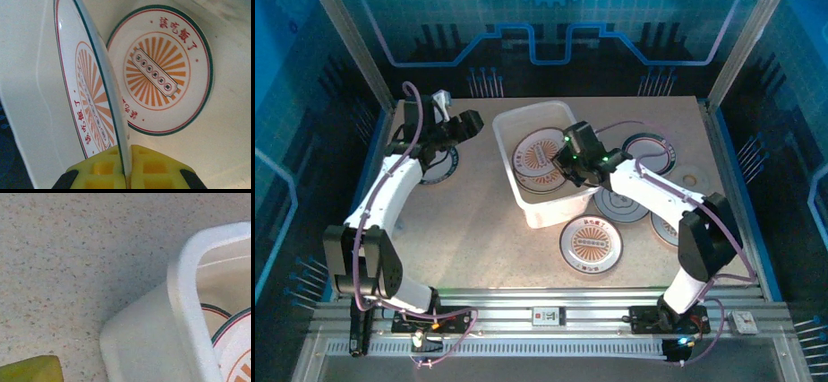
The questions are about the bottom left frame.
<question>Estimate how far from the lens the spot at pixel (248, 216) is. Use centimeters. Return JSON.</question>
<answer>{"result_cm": 50.6}</answer>
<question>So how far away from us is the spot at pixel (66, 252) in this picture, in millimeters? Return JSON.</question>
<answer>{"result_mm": 350}</answer>
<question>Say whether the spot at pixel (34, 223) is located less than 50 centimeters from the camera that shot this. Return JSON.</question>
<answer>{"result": true}</answer>
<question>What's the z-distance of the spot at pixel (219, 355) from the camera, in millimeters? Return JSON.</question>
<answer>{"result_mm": 257}</answer>
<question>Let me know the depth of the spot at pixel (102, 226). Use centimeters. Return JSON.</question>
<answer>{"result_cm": 37.8}</answer>
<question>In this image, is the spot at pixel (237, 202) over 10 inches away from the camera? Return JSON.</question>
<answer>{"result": true}</answer>
